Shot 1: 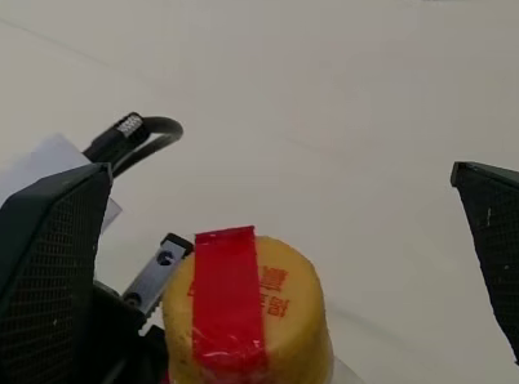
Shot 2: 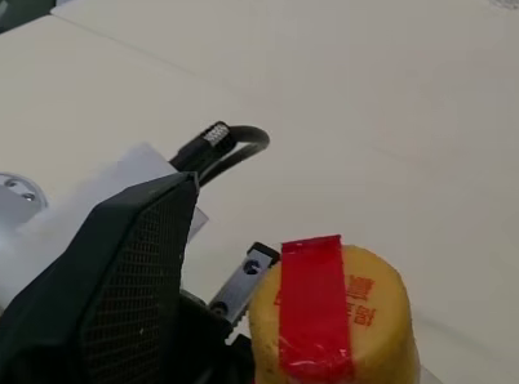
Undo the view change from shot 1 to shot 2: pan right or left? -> Right
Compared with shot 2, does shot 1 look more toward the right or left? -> Right
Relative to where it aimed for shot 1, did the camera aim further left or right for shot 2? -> Left
